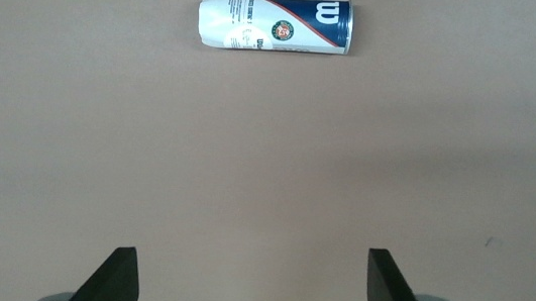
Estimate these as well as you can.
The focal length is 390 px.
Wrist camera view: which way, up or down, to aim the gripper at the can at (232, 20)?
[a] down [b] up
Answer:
b
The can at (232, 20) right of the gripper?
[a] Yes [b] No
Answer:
b
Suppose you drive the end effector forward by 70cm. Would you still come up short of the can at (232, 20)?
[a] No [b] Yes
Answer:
a
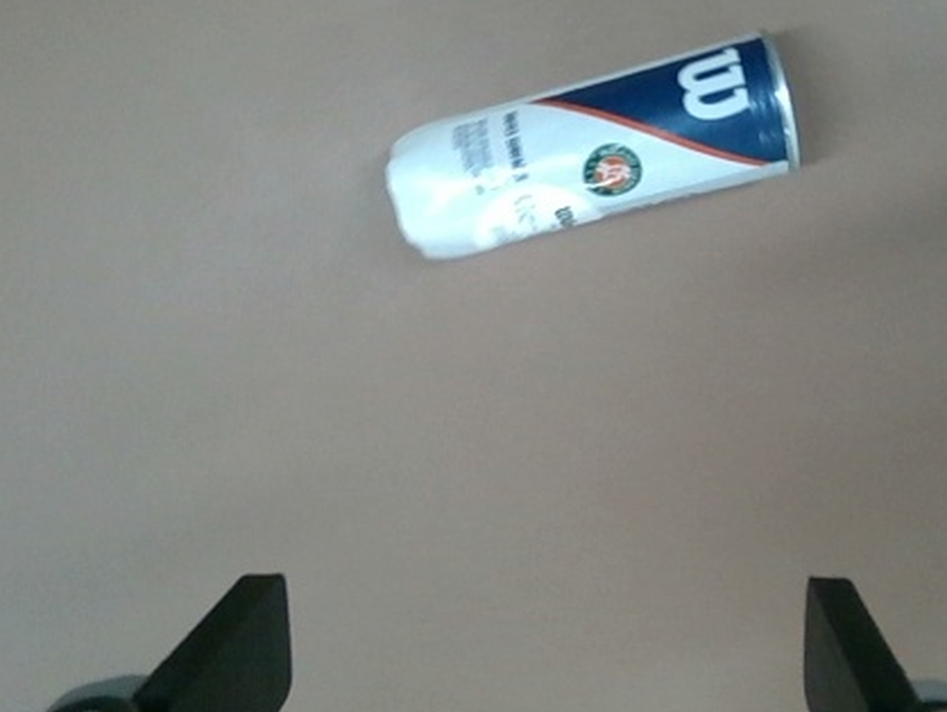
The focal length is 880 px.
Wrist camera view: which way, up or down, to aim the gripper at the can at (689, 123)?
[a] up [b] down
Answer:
a
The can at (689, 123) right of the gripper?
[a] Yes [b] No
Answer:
a
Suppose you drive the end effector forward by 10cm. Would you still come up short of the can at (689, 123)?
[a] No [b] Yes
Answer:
b
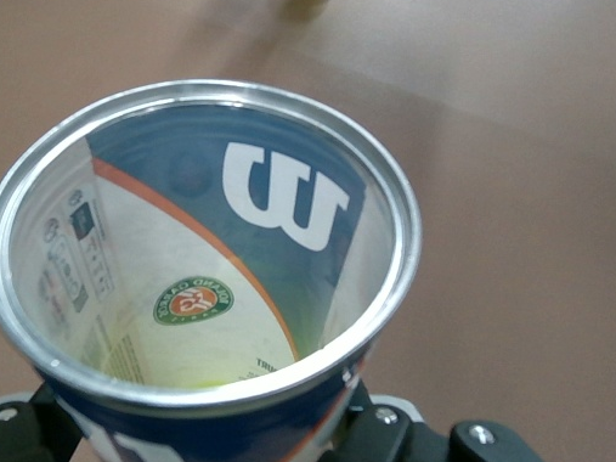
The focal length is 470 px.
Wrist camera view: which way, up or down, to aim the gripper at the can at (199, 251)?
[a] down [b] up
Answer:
b
